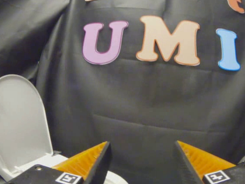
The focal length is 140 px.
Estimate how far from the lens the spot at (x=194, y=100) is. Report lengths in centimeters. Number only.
60.2
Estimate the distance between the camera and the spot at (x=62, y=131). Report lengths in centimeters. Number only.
70.9
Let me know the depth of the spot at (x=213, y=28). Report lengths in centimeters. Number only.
57.7
